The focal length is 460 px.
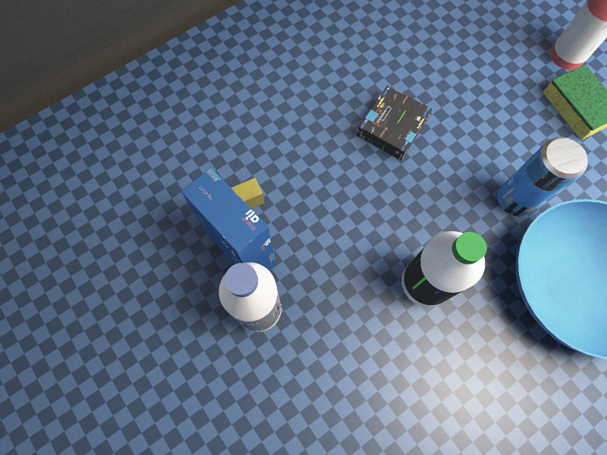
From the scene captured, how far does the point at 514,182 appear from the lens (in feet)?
1.955

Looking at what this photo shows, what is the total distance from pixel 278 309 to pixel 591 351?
1.242 feet

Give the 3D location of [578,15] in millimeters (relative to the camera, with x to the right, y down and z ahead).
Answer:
(393, -303, 657)

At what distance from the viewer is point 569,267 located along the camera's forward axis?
616 millimetres

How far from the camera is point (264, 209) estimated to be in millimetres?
645

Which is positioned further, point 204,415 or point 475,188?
point 475,188

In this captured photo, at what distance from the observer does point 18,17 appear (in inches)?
23.66

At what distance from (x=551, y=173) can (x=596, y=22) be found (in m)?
0.276

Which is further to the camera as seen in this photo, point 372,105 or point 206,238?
point 372,105

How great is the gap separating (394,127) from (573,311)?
340 millimetres

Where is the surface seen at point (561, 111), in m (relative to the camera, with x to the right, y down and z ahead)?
(0.388, -0.174, 0.689)

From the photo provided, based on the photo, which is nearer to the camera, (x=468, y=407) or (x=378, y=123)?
(x=468, y=407)

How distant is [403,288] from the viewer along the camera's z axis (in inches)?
23.94

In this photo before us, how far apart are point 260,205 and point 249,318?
0.218m

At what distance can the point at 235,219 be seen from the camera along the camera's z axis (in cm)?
47.0

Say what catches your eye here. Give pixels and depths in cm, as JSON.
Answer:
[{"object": "can", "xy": [542, 176], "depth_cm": 53.7}, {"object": "box", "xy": [230, 221], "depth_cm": 46.9}, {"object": "sponge", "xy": [580, 101], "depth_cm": 66.6}]

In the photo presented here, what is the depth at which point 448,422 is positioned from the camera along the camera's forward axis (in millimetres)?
558

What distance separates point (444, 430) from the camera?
55.5 centimetres
